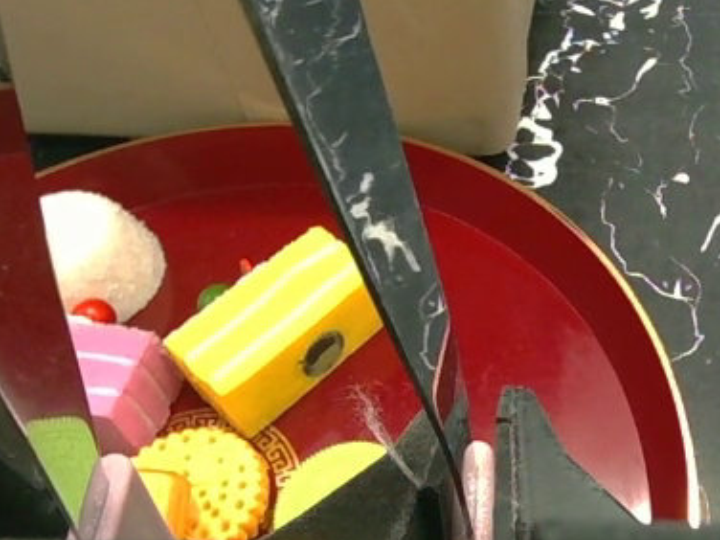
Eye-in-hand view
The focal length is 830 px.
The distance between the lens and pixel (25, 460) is 0.146 m.
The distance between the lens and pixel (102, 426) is 0.261 m.
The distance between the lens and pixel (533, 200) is 0.287 m.
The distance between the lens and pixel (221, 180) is 0.353 m.
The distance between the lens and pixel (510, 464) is 0.101 m.
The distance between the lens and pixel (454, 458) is 0.105 m.
